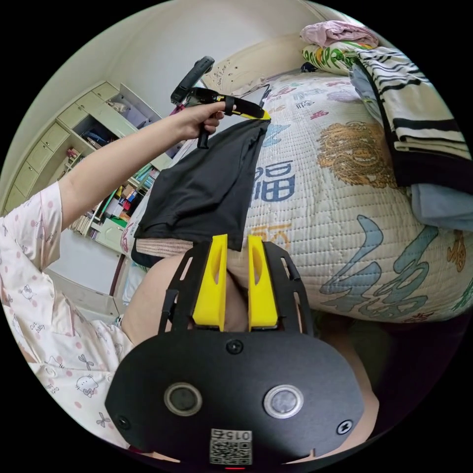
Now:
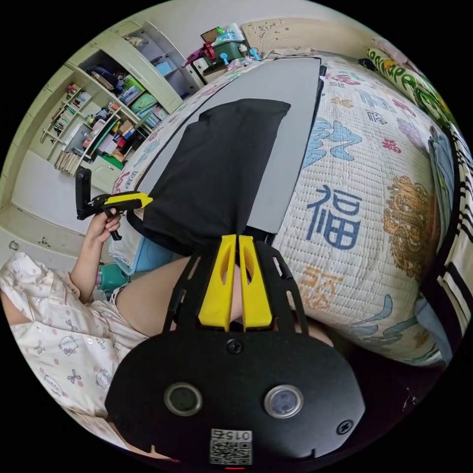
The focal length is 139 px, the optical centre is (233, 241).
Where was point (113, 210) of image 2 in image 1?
moved
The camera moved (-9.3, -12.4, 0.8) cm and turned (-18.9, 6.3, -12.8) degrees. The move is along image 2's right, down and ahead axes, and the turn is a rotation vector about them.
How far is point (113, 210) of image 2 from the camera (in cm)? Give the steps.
In image 1: it moved, so can't triangulate
Estimated depth ≈ 29.6 cm
